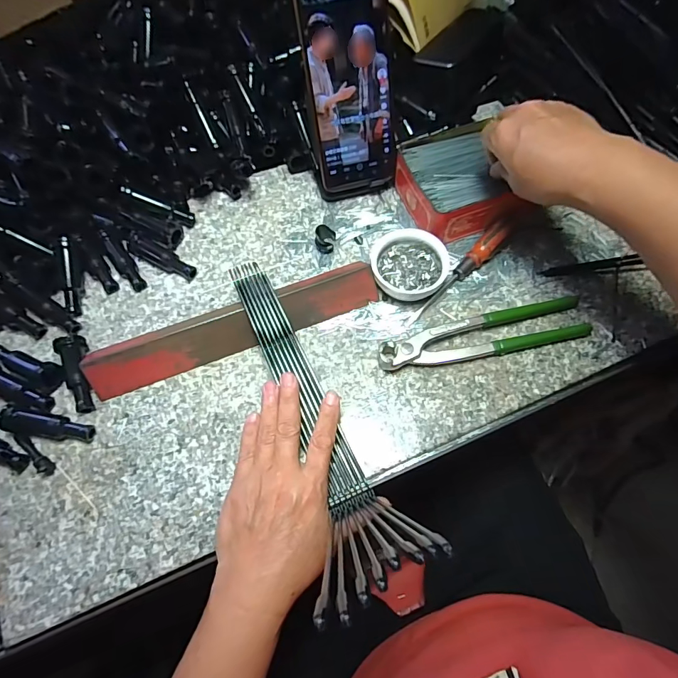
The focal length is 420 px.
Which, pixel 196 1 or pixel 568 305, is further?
pixel 196 1

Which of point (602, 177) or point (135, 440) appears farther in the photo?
point (135, 440)

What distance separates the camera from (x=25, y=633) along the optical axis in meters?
0.299

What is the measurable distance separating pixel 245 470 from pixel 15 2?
22.06 inches

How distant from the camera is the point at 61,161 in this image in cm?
43.8

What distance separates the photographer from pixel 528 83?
49.2 centimetres

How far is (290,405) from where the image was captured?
338mm

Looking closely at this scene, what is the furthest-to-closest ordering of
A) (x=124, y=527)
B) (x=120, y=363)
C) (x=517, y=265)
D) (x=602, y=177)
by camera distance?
(x=517, y=265) → (x=120, y=363) → (x=124, y=527) → (x=602, y=177)

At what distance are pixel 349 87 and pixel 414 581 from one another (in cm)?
58.8

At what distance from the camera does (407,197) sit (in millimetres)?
449

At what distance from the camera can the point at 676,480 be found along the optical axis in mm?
980

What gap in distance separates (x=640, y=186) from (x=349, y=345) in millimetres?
247

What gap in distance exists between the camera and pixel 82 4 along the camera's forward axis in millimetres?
502

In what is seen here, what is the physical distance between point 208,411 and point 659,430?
3.779ft

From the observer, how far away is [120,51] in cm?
50.7

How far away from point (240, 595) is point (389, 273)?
29.8 centimetres

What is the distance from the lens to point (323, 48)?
0.381m

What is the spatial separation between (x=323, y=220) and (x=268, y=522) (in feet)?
1.012

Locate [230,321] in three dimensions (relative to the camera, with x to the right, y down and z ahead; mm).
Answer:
(-99, -14, 401)

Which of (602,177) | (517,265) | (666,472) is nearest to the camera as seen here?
(602,177)

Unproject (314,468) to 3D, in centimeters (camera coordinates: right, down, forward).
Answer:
(-1.7, 9.9, 31.5)

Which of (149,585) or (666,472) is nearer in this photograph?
(149,585)

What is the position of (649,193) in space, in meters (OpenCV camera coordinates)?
(0.202, -0.094, 0.269)
